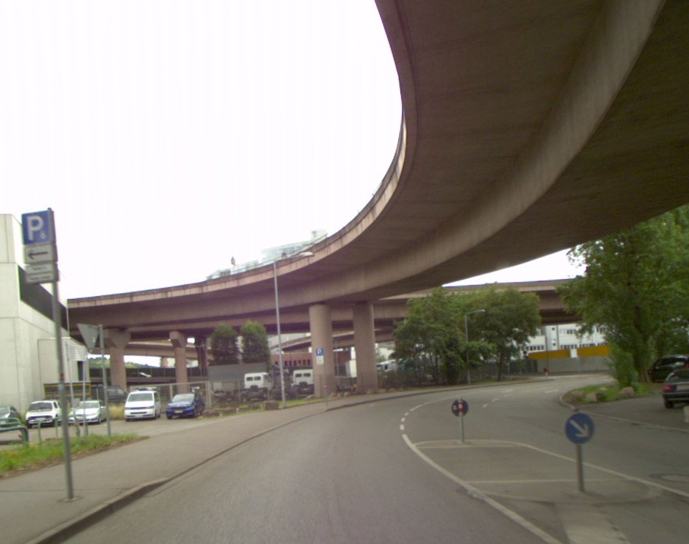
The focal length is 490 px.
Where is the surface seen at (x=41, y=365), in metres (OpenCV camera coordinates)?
(-27.42, 7.96, 40.46)

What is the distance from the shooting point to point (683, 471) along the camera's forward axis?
27.4 ft

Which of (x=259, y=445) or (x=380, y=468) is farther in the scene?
(x=259, y=445)

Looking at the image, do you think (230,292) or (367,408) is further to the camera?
(230,292)

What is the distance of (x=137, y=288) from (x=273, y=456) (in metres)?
52.6

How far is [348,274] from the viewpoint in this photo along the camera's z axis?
1629 inches

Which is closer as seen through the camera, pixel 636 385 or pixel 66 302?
pixel 636 385

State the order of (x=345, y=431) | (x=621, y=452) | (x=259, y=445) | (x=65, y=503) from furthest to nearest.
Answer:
(x=345, y=431) > (x=259, y=445) > (x=621, y=452) > (x=65, y=503)

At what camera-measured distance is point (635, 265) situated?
33.4 metres

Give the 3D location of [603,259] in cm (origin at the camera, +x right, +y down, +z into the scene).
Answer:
(1770, -47, 3764)

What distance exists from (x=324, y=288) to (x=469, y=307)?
3071cm

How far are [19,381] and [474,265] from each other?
113 feet

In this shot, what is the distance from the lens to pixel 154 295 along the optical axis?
55400 mm

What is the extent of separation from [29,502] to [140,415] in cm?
2437

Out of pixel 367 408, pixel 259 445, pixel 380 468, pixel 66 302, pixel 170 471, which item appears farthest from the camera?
pixel 66 302

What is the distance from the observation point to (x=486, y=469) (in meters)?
8.63

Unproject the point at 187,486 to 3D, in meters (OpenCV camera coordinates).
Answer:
(-2.59, 3.43, 7.21)

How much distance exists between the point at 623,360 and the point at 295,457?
25.3m

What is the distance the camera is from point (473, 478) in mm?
7852

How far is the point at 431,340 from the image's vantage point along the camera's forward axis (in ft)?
176

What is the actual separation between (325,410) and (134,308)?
47.1m

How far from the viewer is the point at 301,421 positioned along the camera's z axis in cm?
1836

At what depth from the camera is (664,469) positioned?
27.6 ft
